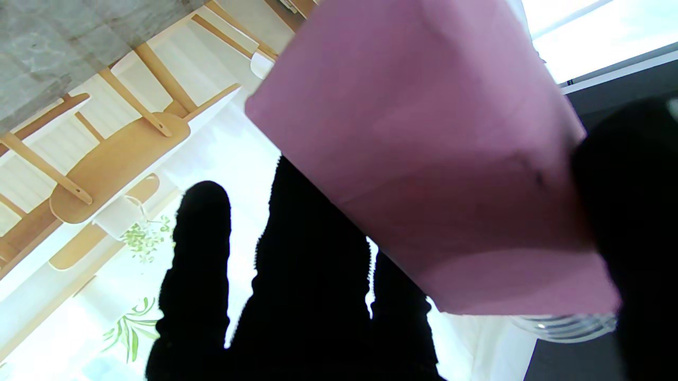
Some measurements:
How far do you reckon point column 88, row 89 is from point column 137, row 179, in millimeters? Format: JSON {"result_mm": 125}
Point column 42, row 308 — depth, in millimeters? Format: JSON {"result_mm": 318}
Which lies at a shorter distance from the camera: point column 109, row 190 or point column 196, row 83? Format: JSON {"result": "point column 109, row 190"}
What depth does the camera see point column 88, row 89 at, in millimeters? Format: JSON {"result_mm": 348}
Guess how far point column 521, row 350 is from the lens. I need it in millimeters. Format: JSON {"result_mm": 625}
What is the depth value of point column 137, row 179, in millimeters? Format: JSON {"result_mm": 352}
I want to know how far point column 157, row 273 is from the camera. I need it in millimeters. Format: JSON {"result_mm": 351}
